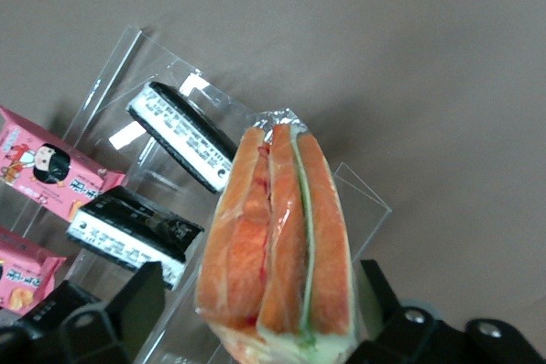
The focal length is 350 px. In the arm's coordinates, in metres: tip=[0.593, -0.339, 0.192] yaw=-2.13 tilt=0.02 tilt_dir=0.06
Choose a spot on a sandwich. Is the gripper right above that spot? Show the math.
Sandwich: at (278, 236)
Spot straight below the gripper: (264, 265)
Error right in the image ≈ 0.008 m
Error up in the image ≈ 0.024 m
Image right, in the arm's axes = (cos(yaw), sin(yaw)) = (cos(-2.13), sin(-2.13)) = (-0.531, -0.848)
Image up, in the arm's axes = (-sin(yaw), cos(yaw)) = (0.848, -0.531)
Move = error right * image right + error up * image up = 0.008 * (-0.531, -0.848) + 0.024 * (0.848, -0.531) = (0.016, -0.020) m
Target = tip + move = (0.593, -0.339) + (0.016, -0.020) = (0.609, -0.359) m
Distance to move = sqrt(0.016^2 + (-0.020)^2) = 0.026 m
Lined up (within 0.02 m)? 0.026 >= 0.02, so no
